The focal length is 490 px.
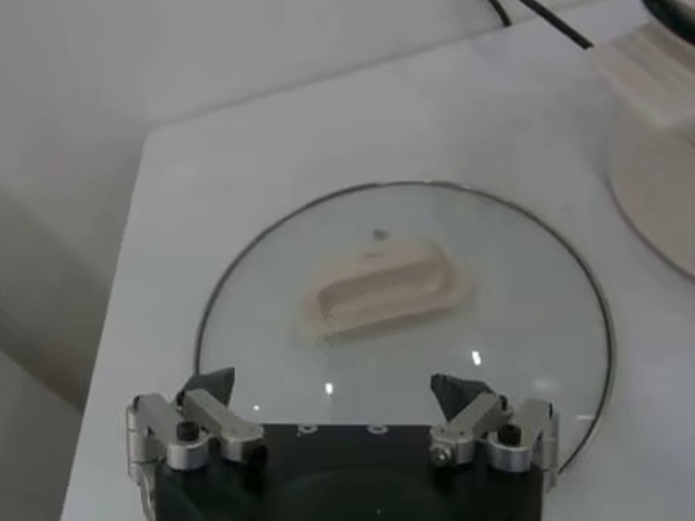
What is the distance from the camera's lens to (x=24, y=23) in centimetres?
46.1

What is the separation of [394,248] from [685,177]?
16.7cm

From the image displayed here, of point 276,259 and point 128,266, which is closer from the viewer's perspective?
point 276,259

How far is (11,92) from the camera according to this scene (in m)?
0.501

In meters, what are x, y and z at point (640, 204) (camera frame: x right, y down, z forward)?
(0.192, -0.037, 0.338)

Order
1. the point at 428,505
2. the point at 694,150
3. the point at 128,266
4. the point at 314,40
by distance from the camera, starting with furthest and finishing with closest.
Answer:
1. the point at 314,40
2. the point at 128,266
3. the point at 694,150
4. the point at 428,505

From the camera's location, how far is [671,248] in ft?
1.042

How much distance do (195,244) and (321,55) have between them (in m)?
0.267

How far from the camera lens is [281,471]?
137mm

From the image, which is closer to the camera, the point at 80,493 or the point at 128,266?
the point at 80,493

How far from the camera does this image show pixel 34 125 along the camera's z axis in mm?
531

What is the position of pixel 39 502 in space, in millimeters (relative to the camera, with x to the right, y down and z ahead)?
(-400, 314, 594)

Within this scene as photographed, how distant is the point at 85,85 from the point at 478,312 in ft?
1.550

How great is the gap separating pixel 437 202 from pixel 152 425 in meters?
0.302

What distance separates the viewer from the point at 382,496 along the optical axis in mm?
127

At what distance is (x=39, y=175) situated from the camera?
1.875ft

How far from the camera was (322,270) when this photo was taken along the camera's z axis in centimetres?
30.9

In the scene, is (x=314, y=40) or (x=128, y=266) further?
(x=314, y=40)

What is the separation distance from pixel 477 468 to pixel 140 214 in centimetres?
43.0

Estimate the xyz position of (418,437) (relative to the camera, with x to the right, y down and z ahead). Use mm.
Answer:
(22, 57, 159)

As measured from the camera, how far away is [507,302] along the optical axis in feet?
1.084

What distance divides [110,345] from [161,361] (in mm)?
54

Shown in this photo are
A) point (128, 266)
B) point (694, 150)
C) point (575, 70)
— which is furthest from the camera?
point (575, 70)
